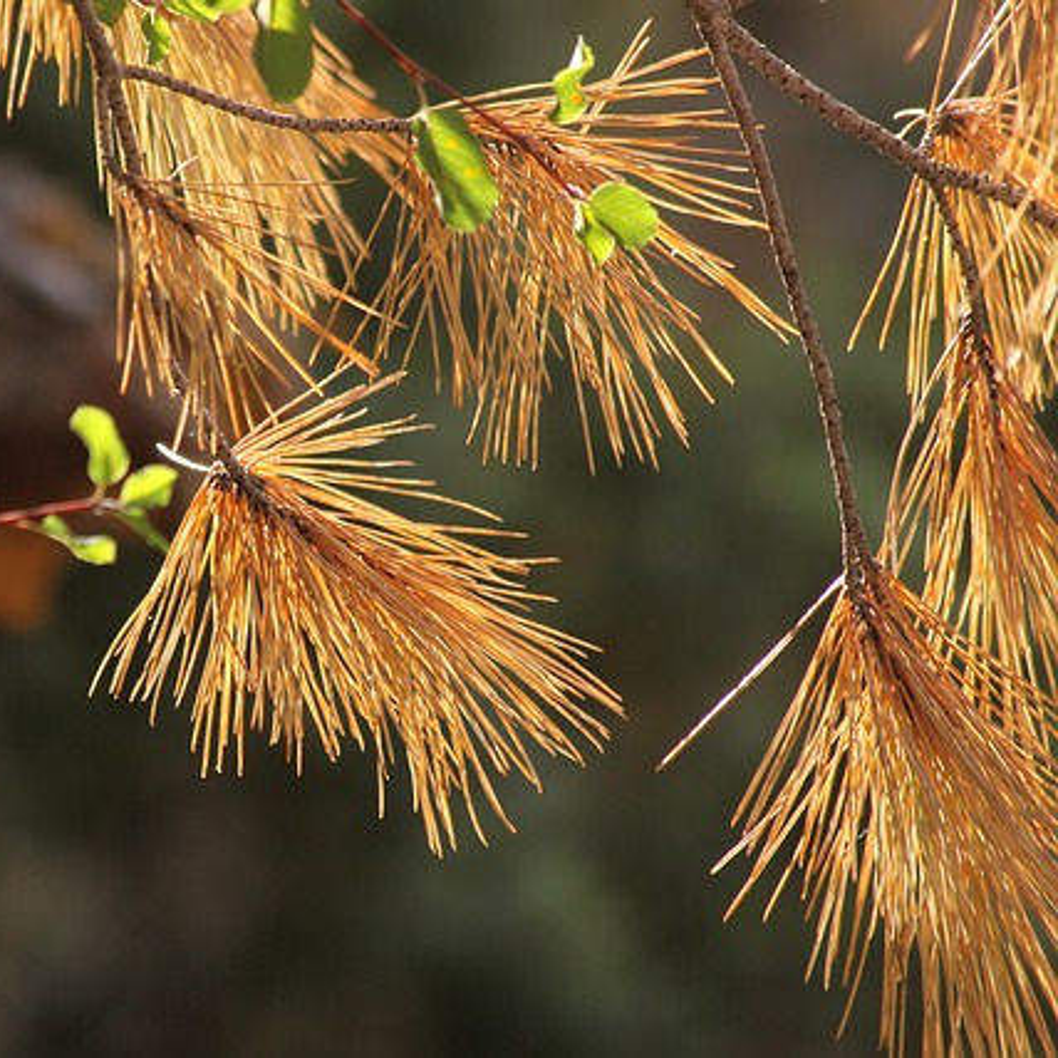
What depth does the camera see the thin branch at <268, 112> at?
approximately 89.4 centimeters

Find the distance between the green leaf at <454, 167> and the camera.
approximately 83.4 centimeters

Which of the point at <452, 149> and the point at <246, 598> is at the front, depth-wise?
the point at <452, 149>

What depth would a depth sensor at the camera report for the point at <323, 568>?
approximately 96.4 centimeters

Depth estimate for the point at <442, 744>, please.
approximately 96.3 centimeters

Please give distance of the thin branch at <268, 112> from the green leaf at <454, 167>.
approximately 8.1 centimeters

